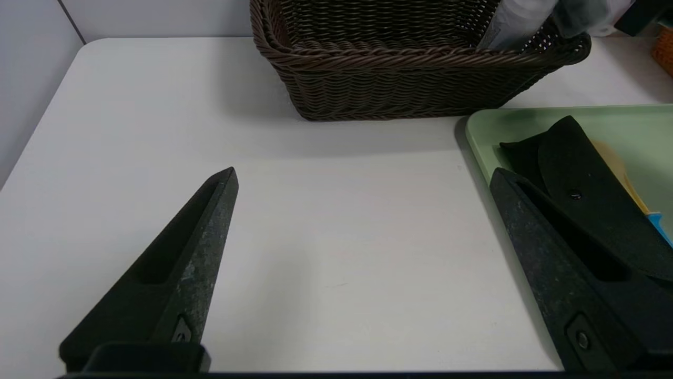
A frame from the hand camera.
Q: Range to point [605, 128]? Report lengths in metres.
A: ~0.371 m
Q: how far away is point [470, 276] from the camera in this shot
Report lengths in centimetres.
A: ~26.9 cm
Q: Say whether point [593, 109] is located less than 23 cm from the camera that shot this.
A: no
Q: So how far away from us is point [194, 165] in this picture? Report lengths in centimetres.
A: ~31.8 cm
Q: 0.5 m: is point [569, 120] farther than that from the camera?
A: no
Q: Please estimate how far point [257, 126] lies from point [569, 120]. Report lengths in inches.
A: ~12.0 in
